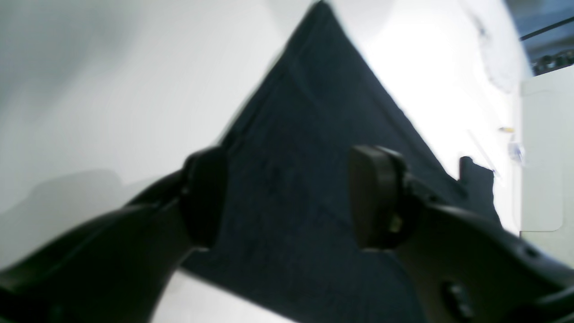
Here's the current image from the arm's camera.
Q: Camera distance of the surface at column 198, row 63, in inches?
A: Somewhere near 8.6 in.
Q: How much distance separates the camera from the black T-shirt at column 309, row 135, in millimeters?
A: The black T-shirt at column 309, row 135 sits about 267 mm away.
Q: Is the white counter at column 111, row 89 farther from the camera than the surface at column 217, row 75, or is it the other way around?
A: It's the surface at column 217, row 75.
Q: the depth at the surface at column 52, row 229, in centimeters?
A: Estimated at 14.8 cm.
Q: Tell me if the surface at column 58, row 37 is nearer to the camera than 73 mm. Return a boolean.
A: False
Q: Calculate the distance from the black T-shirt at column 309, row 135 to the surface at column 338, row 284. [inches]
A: Straight line: 6.4 in.
